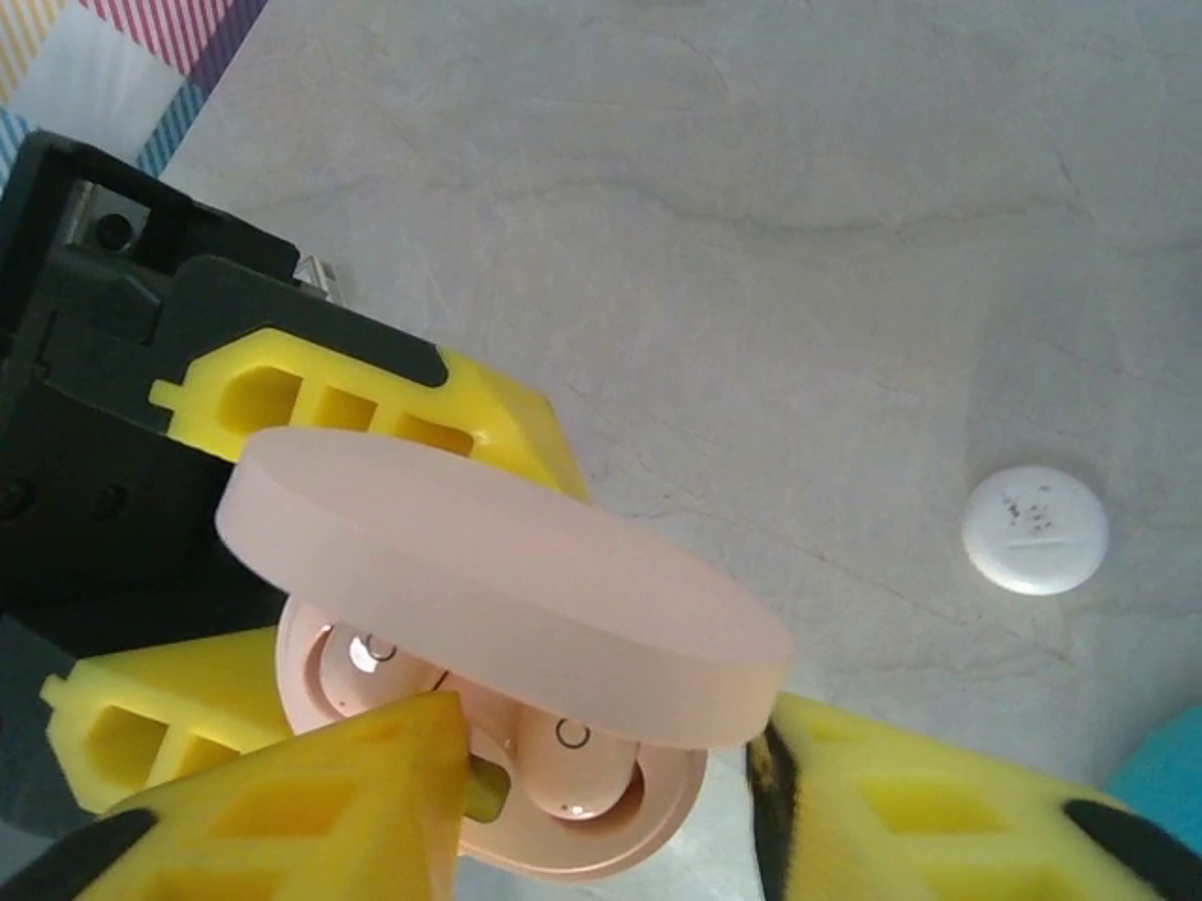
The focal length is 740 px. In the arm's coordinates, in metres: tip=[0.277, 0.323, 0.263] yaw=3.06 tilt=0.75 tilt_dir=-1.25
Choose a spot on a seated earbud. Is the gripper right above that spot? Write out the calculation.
Seated earbud: at (573, 768)
Where the gripper would land: (604, 731)
Error right in the picture ≈ -0.002 m
Error up in the picture ≈ -0.004 m
Picture right, in the arm's axes = (cos(yaw), sin(yaw)) = (cos(3.06), sin(3.06)) = (-0.997, 0.082)
Picture up, in the arm's axes = (-sin(yaw), cos(yaw)) = (-0.082, -0.997)
Move = error right × picture right + error up × picture up = -0.002 × (-0.997, 0.082) + (-0.004) × (-0.082, -0.997) = (0.002, 0.004) m
Target = tip + move = (0.277, 0.323) + (0.002, 0.004) = (0.279, 0.327) m
Length of the move = √(0.002² + 0.004²) = 0.004 m
Lined up (within 0.02 m)? 0.004 < 0.02, so yes
